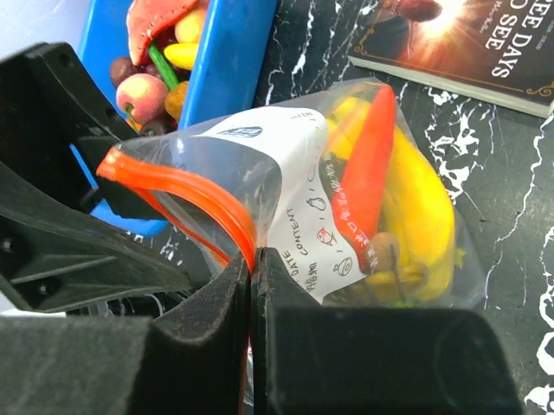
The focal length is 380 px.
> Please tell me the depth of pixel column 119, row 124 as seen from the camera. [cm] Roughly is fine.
20 cm
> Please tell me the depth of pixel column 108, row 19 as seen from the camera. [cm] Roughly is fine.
59 cm
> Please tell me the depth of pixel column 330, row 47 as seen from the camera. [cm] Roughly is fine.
46 cm
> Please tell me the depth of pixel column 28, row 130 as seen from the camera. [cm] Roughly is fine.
18 cm
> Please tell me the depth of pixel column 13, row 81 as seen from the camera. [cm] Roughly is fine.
17 cm
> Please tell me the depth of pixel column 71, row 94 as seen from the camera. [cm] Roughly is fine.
18 cm
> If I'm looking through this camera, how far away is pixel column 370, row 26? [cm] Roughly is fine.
42 cm
